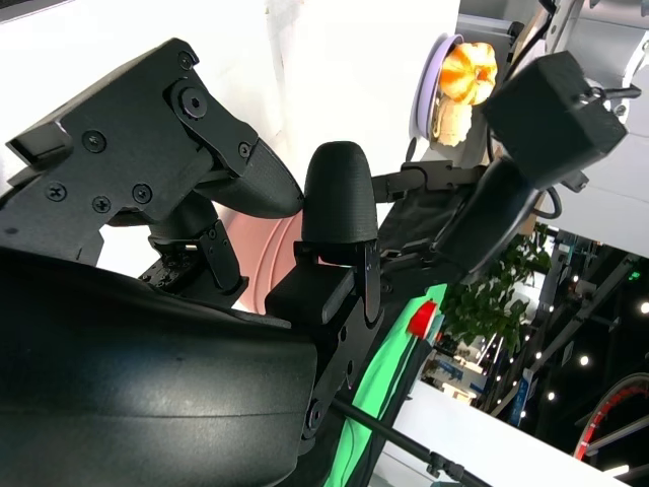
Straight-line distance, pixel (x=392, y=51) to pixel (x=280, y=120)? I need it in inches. 10.4 inches
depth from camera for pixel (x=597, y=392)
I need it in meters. 4.629 meters
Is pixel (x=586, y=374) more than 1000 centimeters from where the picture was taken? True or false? False
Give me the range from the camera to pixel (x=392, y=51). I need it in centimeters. 53.3 centimeters
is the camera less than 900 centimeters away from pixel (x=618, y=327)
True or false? True
